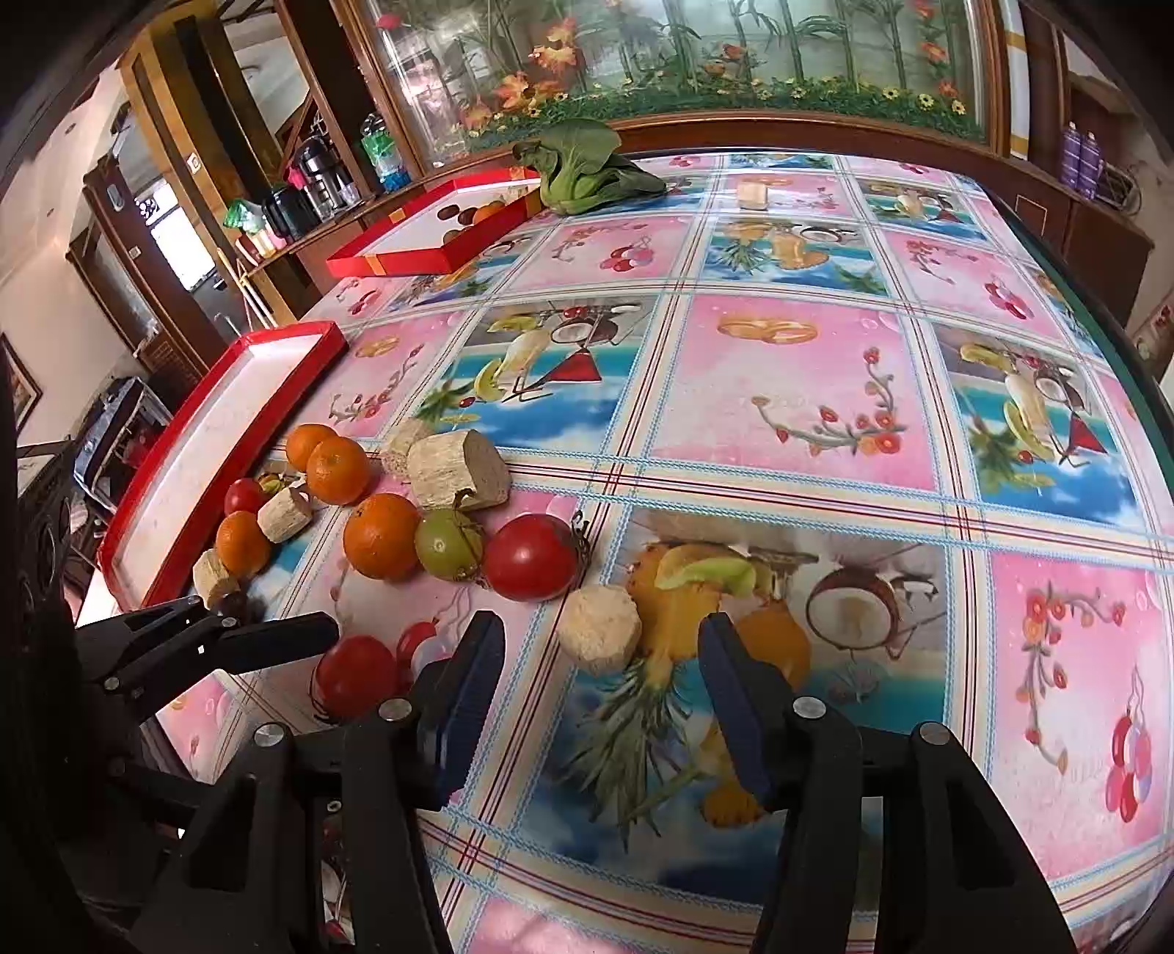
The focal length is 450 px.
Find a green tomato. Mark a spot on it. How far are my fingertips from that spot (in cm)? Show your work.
Where the fingertips would meet: pixel (603, 629), depth ~ 12.9 cm
Green tomato: pixel (450, 541), depth ~ 15.8 cm
Forward = object depth - fingertip depth = 15.8 - 12.9 = 2.9 cm
Right of the fingertips ~ -5.5 cm
Down from the fingertips ~ -2.3 cm
Straight-line distance = sqrt(forward**2 + right**2 + down**2) = sqrt(2.9**2 + (-5.5)**2 + (-2.3)**2) = 6.6 cm
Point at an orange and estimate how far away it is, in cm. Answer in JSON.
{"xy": [381, 528], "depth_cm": 15.9}
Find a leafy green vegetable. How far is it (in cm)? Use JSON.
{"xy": [577, 160], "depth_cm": 33.8}
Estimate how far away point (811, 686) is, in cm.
11.9
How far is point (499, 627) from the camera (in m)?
0.115
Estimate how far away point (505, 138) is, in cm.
101.4
